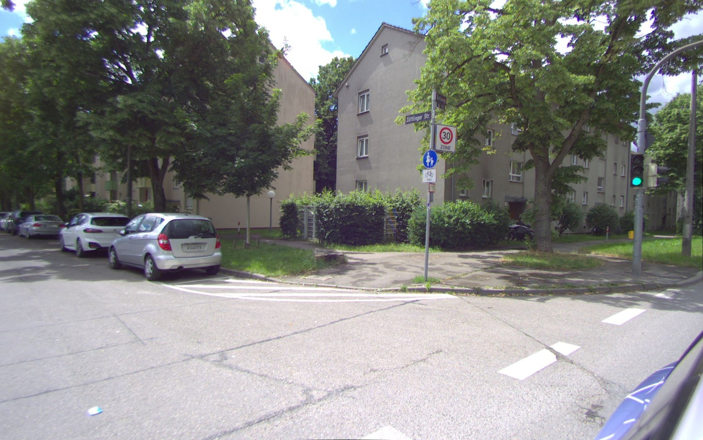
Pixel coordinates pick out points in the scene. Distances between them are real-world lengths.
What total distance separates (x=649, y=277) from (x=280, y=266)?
30.0 ft

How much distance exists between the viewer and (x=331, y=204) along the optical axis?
1547 centimetres

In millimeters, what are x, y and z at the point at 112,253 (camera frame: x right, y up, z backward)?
(-6712, -1050, -10392)

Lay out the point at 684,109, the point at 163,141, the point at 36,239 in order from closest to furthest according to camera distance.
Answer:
the point at 163,141 → the point at 36,239 → the point at 684,109

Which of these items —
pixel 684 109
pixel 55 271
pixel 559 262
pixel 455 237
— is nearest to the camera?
pixel 55 271

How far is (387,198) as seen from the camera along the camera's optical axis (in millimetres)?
19450

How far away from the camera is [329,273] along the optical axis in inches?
376

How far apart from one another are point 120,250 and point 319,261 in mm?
5477

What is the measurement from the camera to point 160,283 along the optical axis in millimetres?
8113

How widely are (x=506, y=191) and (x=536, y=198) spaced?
27.3 feet

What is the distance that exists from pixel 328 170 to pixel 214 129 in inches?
1129

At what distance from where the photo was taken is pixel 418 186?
19.4 m

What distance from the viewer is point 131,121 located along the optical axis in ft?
48.0

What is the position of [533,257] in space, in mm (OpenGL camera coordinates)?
(5769, -1241, -11236)

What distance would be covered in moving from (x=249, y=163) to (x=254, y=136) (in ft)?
3.11

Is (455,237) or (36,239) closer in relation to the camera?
(455,237)

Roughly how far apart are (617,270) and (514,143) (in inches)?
201

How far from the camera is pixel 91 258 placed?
12.2 m

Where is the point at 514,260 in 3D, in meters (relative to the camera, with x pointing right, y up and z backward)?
(5.31, -1.34, -11.46)

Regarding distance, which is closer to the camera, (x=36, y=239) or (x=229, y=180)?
(x=229, y=180)

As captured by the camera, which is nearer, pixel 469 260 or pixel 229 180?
pixel 469 260

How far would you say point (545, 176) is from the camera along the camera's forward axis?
504 inches

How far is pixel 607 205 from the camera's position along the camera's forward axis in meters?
25.6
